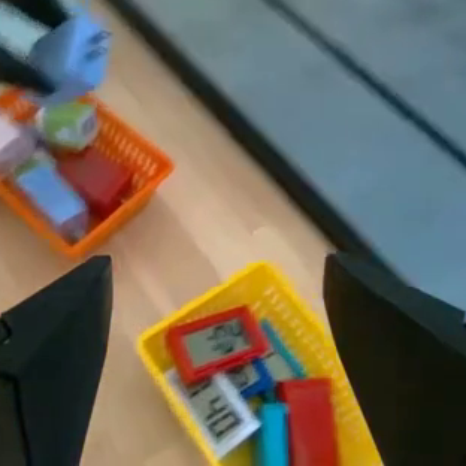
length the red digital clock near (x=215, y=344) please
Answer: 0.062 m
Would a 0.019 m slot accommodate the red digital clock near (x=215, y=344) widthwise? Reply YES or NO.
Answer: NO
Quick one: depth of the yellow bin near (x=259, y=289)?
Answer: 0.357 m
